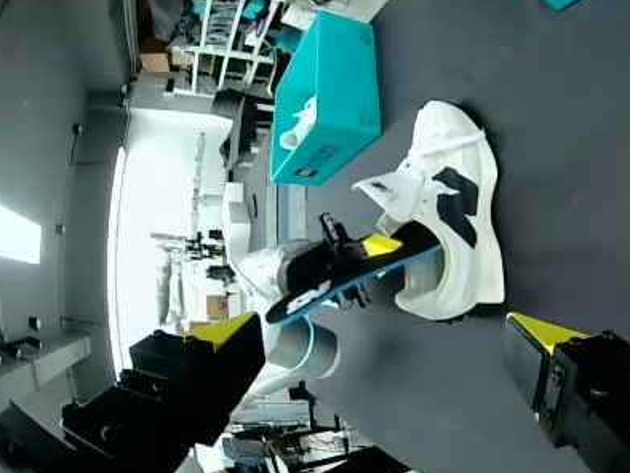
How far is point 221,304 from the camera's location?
4.585 m

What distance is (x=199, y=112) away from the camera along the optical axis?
4.846 m

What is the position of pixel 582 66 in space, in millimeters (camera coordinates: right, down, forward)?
(267, -171, 228)

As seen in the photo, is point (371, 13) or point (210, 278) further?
point (210, 278)

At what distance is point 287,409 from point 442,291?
232.1 centimetres

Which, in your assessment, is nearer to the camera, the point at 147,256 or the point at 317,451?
the point at 317,451

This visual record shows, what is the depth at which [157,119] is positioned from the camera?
15.689ft

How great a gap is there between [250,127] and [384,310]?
11.481ft

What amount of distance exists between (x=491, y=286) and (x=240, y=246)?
201.7 centimetres

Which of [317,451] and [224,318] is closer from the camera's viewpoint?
[317,451]

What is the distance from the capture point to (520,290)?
326 mm

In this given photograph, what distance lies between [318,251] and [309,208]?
1.952 feet

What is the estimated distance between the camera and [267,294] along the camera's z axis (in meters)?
0.532

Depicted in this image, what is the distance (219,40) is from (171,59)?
1.285m

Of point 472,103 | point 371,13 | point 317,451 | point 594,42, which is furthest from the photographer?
point 317,451

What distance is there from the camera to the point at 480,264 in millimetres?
346

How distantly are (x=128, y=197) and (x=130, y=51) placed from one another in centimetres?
221.4

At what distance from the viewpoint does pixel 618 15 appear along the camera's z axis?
0.562 ft

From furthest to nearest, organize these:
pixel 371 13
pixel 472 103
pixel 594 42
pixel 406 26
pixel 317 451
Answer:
pixel 317 451, pixel 371 13, pixel 406 26, pixel 472 103, pixel 594 42

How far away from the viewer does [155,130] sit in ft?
15.632

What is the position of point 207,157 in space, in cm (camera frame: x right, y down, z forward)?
(-169.1, -115.1, 488.5)

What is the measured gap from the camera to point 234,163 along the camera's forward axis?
13.412 ft

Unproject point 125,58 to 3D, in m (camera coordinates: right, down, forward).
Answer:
(-3.087, -2.529, 4.054)
